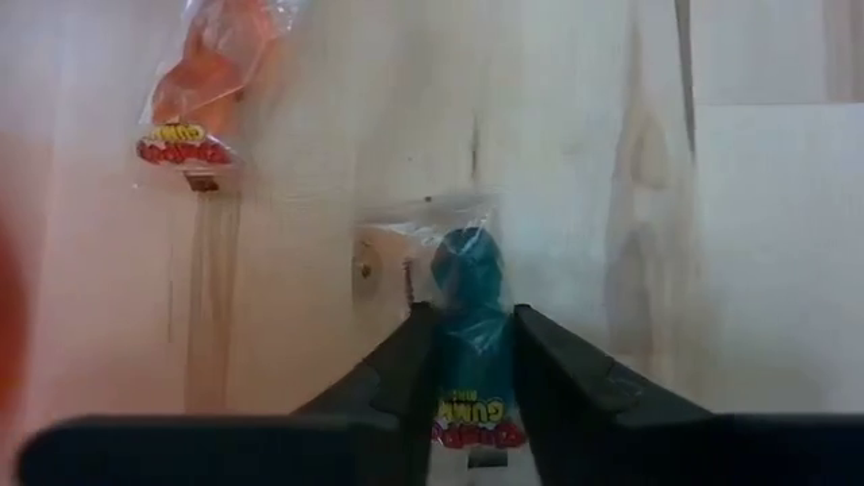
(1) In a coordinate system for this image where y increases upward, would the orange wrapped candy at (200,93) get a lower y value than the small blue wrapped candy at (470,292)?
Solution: no
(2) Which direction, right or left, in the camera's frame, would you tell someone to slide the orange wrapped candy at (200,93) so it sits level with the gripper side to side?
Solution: right
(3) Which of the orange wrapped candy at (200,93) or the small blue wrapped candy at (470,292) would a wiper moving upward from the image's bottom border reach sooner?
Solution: the small blue wrapped candy
